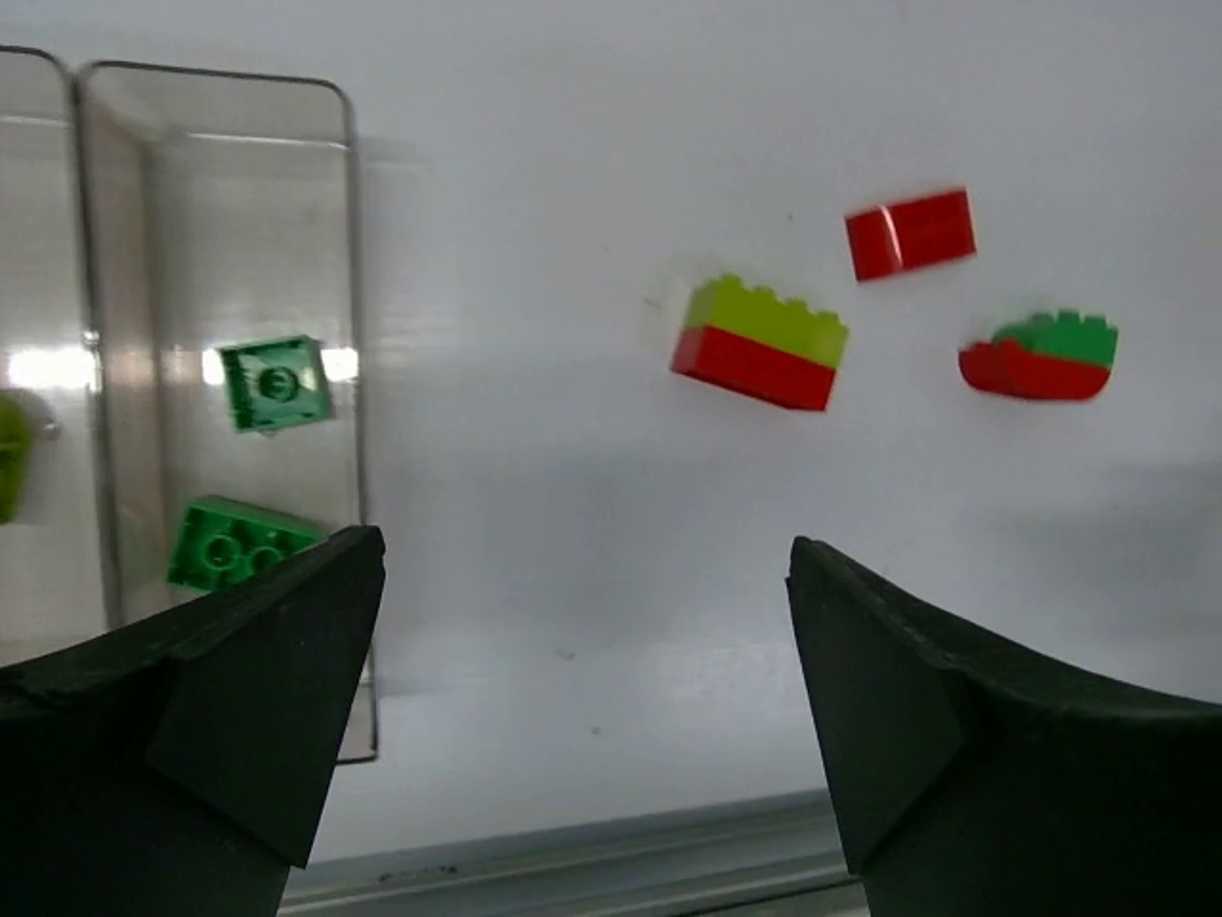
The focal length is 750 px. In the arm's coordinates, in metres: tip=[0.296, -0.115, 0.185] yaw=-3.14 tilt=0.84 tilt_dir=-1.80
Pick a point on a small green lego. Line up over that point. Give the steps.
Small green lego: pixel (273, 377)
Going straight down, the gripper lands at: (493, 475)
Gap right in the image ≈ -0.084 m
Gap up in the image ≈ 0.039 m
Image right, in the arm's axes = (cos(yaw), sin(yaw)) = (cos(-3.14), sin(-3.14)) = (-1.000, -0.002)
Image up, in the arm's axes = (-sin(yaw), cos(yaw)) = (0.002, -1.000)
Move = gap right · image right + gap up · image up = -0.084 · (-1.000, -0.002) + 0.039 · (0.002, -1.000) = (0.084, -0.039) m
Goal = tip + move = (0.296, -0.115) + (0.084, -0.039) = (0.380, -0.154) m
Length of the move = √(0.084² + (-0.039)²) = 0.093 m
Lined up before the move (within 0.02 m)? 0.093 ≥ 0.02, so no
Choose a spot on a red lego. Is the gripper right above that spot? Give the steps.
Red lego: pixel (902, 237)
Going straight down, the gripper lands at: (493, 475)
Gap right in the image ≈ 0.181 m
Gap up in the image ≈ 0.107 m
Image right, in the arm's axes = (cos(yaw), sin(yaw)) = (cos(-3.14), sin(-3.14)) = (-1.000, -0.002)
Image up, in the arm's axes = (-sin(yaw), cos(yaw)) = (0.002, -1.000)
Move = gap right · image right + gap up · image up = 0.181 · (-1.000, -0.002) + 0.107 · (0.002, -1.000) = (-0.181, -0.107) m
Goal = tip + move = (0.296, -0.115) + (-0.181, -0.107) = (0.115, -0.222) m
Length of the move = √((-0.181)² + (-0.107)²) = 0.210 m
Lined up (within 0.02 m)? 0.210 ≥ 0.02, so no
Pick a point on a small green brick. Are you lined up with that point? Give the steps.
Small green brick: pixel (14, 430)
Going straight down, the gripper lands at: (493, 475)
Gap right in the image ≈ -0.173 m
Gap up in the image ≈ 0.018 m
Image right, in the arm's axes = (cos(yaw), sin(yaw)) = (cos(-3.14), sin(-3.14)) = (-1.000, -0.002)
Image up, in the arm's axes = (-sin(yaw), cos(yaw)) = (0.002, -1.000)
Move = gap right · image right + gap up · image up = -0.173 · (-1.000, -0.002) + 0.018 · (0.002, -1.000) = (0.173, -0.018) m
Goal = tip + move = (0.296, -0.115) + (0.173, -0.018) = (0.469, -0.133) m
Length of the move = √(0.173² + (-0.018)²) = 0.174 m
Lined up (within 0.02 m)? 0.174 ≥ 0.02, so no
